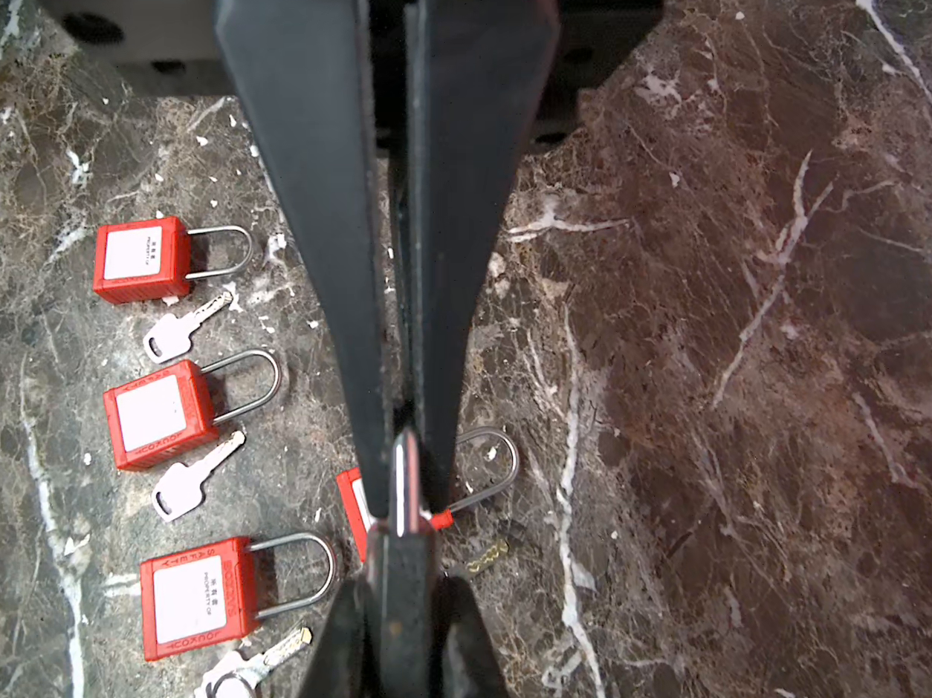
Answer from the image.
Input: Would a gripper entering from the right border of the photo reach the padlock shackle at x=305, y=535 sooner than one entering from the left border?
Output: no
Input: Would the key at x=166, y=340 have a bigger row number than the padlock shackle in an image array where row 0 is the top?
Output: no
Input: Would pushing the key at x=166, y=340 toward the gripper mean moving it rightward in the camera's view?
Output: yes
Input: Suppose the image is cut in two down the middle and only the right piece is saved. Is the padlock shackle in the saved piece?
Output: no
